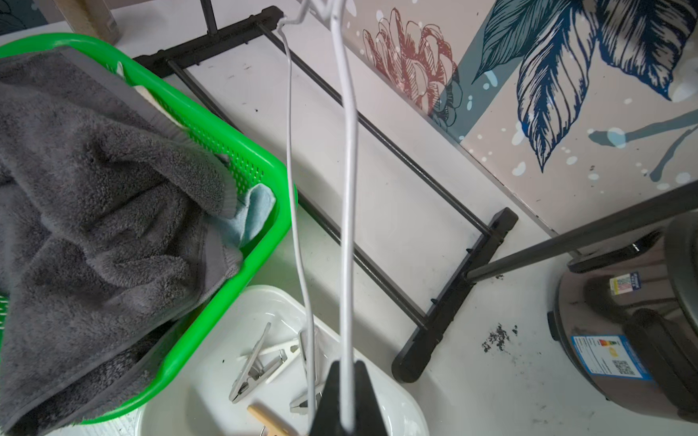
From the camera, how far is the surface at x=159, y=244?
9.8 in from the camera.

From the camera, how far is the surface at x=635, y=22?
12.6 in from the camera.

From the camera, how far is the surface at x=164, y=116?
12.1 in from the camera.

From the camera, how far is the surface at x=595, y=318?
12.7 in from the camera.

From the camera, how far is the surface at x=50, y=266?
8.5 in from the camera.

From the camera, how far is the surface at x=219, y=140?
12.6 in from the camera.

